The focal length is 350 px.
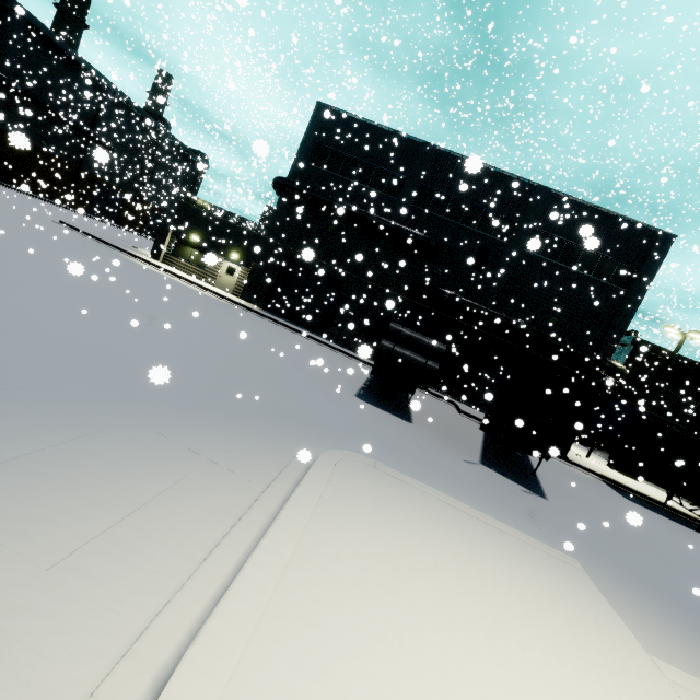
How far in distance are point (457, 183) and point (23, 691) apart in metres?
26.9

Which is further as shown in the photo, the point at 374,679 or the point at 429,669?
the point at 429,669

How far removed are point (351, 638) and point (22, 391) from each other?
5.39m

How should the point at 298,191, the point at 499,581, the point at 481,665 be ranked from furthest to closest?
the point at 298,191 > the point at 499,581 > the point at 481,665

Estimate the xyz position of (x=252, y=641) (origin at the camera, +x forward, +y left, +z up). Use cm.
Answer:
(273, 76, -228)

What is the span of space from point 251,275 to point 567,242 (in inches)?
858

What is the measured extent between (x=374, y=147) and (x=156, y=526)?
26296mm

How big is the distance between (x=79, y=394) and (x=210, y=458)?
7.69 ft

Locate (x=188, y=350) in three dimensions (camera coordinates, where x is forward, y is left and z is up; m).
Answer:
(9.98, 4.60, -0.02)

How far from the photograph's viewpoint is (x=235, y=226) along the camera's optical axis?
26.1 m

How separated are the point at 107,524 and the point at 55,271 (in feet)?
40.4

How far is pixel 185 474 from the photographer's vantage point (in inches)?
186

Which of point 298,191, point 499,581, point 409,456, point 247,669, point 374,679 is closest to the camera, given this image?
point 247,669

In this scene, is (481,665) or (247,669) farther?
(481,665)

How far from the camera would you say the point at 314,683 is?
8.64 feet

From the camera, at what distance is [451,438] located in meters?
13.4

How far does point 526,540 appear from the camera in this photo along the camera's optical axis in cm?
663

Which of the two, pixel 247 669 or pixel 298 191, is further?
pixel 298 191

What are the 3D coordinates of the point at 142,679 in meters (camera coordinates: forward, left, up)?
(2.38, 1.41, -2.24)

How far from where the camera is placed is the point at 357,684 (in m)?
2.76

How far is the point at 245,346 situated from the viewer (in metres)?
13.5

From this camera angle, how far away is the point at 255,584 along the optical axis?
319cm

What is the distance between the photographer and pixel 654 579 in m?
8.40
